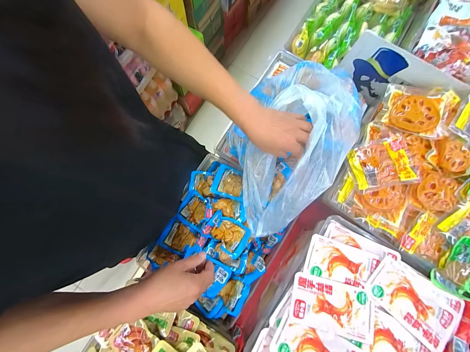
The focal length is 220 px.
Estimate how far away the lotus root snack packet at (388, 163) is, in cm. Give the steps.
Edges: (352, 173), (416, 159)
Real span ≈ 11.4 cm
Span in the image = sqrt((416 - 352)^2 + (173 - 159)^2) = 66 px
Depth = focal length * real span / span in the image = 220 * 11.4 / 66 = 38.0 cm
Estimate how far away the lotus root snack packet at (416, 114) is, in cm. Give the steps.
Edges: (382, 102), (446, 117)
Real span ≈ 12.1 cm
Span in the image = sqrt((446 - 382)^2 + (117 - 102)^2) = 66 px
Depth = focal length * real span / span in the image = 220 * 12.1 / 66 = 40.3 cm
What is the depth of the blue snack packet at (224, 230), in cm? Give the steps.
Edges: (211, 217), (245, 247)
Real span ≈ 9.5 cm
Span in the image = sqrt((245 - 211)^2 + (247 - 217)^2) = 45 px
Depth = focal length * real span / span in the image = 220 * 9.5 / 45 = 46.4 cm
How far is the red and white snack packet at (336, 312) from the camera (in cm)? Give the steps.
Edges: (291, 295), (371, 319)
Real span ≈ 13.0 cm
Span in the image = sqrt((371 - 291)^2 + (319 - 295)^2) = 84 px
Depth = focal length * real span / span in the image = 220 * 13.0 / 84 = 34.0 cm
